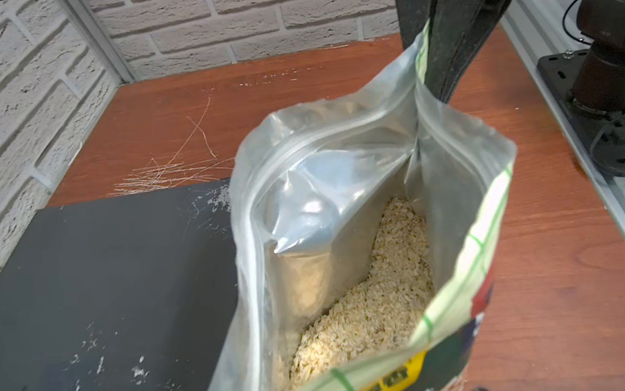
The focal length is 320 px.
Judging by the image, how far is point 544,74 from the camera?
41.2 centimetres

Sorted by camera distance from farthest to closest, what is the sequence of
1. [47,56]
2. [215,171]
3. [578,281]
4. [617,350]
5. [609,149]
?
1. [47,56]
2. [215,171]
3. [609,149]
4. [578,281]
5. [617,350]

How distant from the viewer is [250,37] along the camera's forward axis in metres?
0.664

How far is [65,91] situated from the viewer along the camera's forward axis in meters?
0.586

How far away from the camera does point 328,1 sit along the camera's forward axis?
60.2cm

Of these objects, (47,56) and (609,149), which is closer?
(609,149)

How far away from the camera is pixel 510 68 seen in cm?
44.8

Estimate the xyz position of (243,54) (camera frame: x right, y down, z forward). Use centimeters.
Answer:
(-13.9, -26.8, 69.1)

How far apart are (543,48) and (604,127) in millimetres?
197

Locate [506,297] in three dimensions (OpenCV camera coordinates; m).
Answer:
(0.172, 0.084, 0.267)

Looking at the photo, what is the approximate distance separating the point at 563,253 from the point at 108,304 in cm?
43.4

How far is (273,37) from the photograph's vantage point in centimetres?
65.8

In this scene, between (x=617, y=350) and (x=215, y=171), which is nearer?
(x=617, y=350)

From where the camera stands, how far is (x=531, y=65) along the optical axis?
0.440 meters

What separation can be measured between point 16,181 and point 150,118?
0.686 feet

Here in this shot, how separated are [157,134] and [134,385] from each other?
1.337 ft

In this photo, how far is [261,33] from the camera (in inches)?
25.80

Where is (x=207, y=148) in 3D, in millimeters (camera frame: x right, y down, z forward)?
(-159, -65, 507)

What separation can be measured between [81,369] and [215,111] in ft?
1.299

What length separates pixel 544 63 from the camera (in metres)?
0.422

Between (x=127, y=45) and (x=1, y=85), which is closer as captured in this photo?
(x=1, y=85)

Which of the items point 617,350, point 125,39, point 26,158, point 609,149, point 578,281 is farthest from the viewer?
point 125,39

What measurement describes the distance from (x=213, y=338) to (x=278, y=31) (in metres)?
0.557
